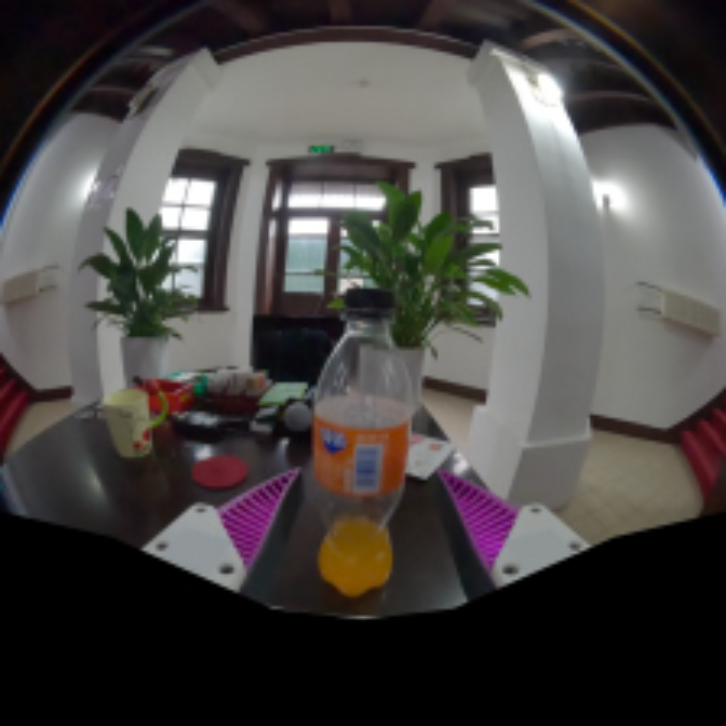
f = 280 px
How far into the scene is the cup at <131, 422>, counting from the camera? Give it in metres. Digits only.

0.310

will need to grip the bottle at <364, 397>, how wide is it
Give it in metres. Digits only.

0.051

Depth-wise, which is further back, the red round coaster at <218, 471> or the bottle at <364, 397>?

red round coaster

